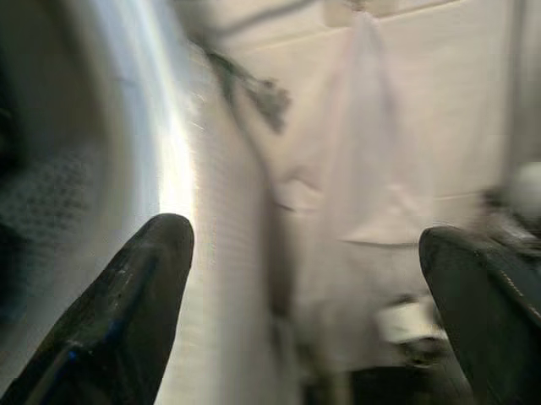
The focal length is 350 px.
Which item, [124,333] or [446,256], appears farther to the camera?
[446,256]

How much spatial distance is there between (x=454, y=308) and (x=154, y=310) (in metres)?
0.070

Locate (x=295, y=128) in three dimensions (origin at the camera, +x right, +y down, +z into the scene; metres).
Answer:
(0.028, -0.094, 0.442)

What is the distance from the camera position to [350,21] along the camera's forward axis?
1.336ft

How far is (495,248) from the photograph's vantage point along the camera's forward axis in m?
0.076

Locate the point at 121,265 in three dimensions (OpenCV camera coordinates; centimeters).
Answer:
(-3.1, 1.3, 7.0)

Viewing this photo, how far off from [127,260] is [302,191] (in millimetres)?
403

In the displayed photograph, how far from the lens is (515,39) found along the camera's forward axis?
0.369 m

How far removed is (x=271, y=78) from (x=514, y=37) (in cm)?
27.0

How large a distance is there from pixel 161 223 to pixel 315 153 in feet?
1.218

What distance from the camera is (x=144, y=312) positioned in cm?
6.6

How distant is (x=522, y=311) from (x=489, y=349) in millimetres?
14

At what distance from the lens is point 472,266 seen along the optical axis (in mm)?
77

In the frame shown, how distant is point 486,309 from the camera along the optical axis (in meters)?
0.071

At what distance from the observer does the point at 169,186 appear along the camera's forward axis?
0.250 m

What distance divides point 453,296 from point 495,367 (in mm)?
19

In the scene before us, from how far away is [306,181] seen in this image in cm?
46.2

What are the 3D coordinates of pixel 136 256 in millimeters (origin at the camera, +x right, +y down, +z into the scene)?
(-29, 12, 73)

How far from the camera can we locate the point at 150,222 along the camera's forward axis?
0.301 feet
